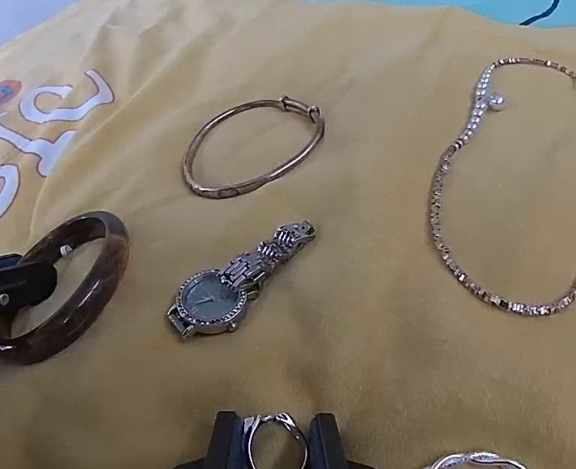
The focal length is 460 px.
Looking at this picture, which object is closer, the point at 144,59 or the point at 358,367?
the point at 358,367

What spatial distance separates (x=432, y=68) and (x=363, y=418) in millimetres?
184

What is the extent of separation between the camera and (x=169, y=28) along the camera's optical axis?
355 mm

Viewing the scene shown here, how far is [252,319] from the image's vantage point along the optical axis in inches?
5.53

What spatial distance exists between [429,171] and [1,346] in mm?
173

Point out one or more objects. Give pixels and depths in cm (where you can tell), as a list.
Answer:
- brown bangle [105, 261]
- gold chain necklace [444, 239]
- silver watch [207, 302]: 14.6 cm
- thin gold bangle [236, 188]
- twisted silver bracelet [483, 461]

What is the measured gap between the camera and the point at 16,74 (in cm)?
39.9

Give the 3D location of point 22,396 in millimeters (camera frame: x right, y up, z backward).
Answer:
(-90, -51, -131)

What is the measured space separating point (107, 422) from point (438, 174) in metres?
0.142

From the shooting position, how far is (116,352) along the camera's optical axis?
140 mm

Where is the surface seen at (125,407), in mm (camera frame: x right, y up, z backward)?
(-48, -50, -124)

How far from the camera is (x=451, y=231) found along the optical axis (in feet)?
0.485

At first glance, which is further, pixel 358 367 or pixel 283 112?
pixel 283 112

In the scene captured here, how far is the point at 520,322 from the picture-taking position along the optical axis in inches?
4.69

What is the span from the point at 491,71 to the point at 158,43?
0.243m

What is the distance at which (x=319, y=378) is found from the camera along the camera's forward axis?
121mm

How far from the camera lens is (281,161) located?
0.197m
